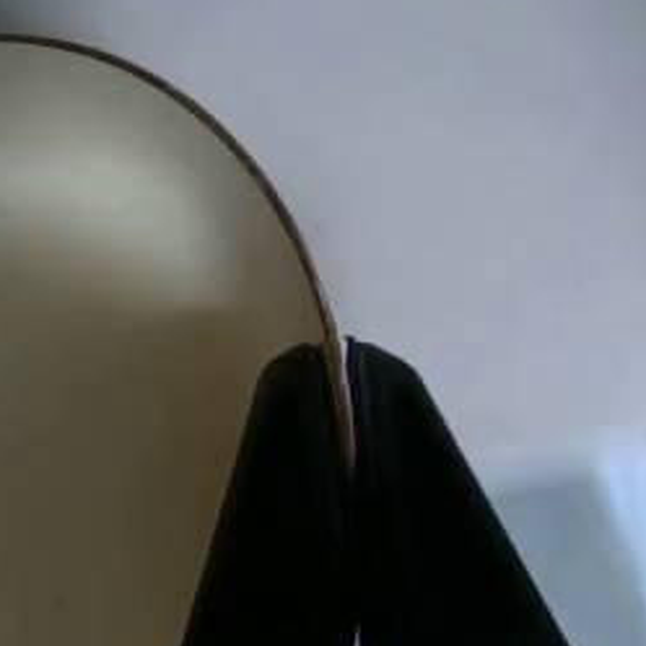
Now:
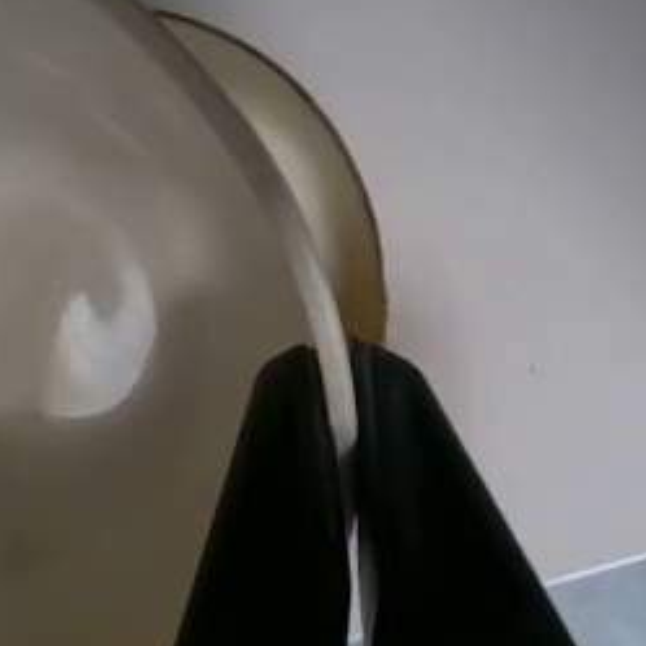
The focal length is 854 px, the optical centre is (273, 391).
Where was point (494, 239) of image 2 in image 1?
[538, 121]
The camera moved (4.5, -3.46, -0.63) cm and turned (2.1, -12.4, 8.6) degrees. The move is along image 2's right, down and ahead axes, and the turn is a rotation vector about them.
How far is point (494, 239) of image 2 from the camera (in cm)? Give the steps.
Match in image 1: (538, 121)
Lens distortion: small
With the camera's turn undone = (538, 121) rotated by (-2.1, 12.4, -8.6) degrees = (706, 78)
Disparity in x = 706 - 494 = 212 px
Pixels from centre = 706 - 273 = 433 px
Depth = (focal length * move right - pixels from centre * move ahead) / disparity = (854 * 4.5 - 433 * (-0.63)) / 212 = (3843 - (-272.79)) / 212 = 4115.79 / 212 = 19.4 cm
